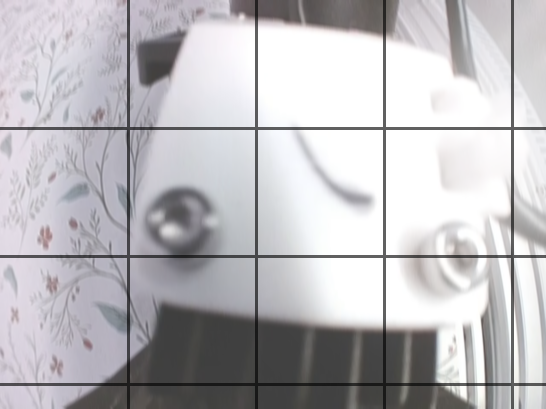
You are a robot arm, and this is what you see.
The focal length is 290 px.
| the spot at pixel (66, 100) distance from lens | 209 millimeters |
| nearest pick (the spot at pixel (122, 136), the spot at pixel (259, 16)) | the spot at pixel (259, 16) |
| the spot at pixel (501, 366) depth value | 141 millimeters |
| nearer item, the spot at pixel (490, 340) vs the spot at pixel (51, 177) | the spot at pixel (490, 340) |
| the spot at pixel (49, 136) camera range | 196 millimeters |
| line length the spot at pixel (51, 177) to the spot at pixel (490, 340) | 356 millimeters |
